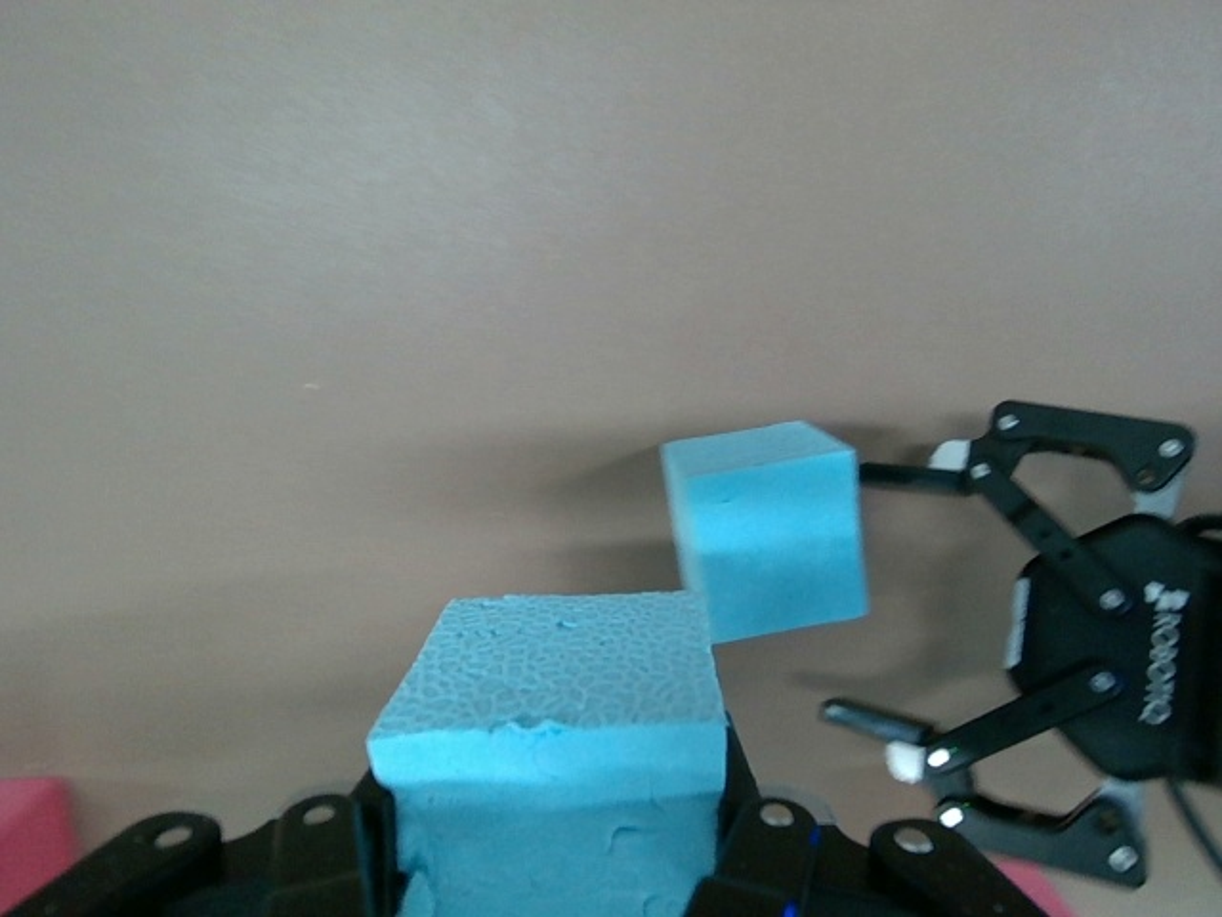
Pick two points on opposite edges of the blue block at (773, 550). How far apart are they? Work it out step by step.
Physical span ≈ 7.5 cm
Opposite edges: (753, 430), (787, 630)
Apparent span = √((787 - 753)² + (630 - 430)²) = 203 px
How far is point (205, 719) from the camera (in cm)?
31.1
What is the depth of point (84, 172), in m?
0.260
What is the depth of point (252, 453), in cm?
28.8
